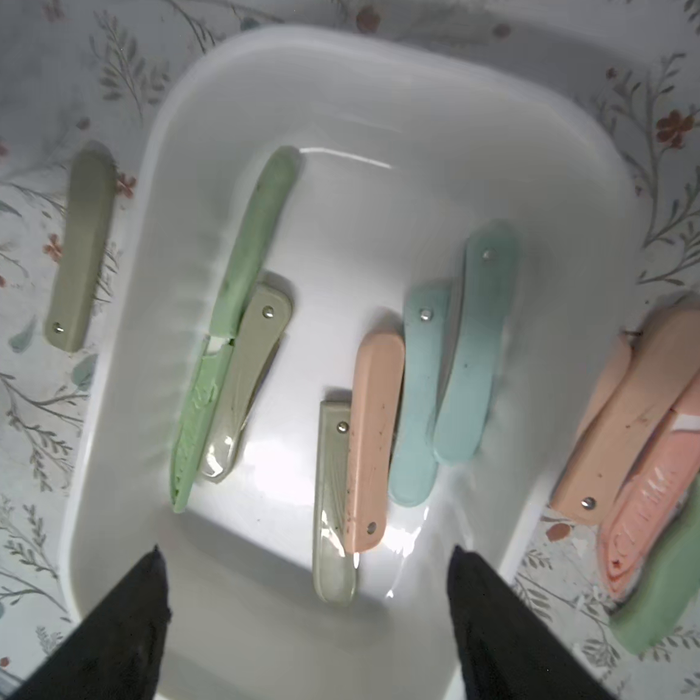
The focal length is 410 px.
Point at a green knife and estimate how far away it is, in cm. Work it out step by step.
Pixel: (278, 176)
Edges: (170, 491), (287, 146)
Size in pixels = √((287 - 170)² + (491 - 146)²) = 364 px
Actual size ≈ 17.3 cm
Distance = focal length · actual size / size in pixels = 410 · 17.3 / 364 = 19.5 cm
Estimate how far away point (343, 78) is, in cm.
13.8
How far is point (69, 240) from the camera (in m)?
0.222
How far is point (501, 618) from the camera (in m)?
0.073
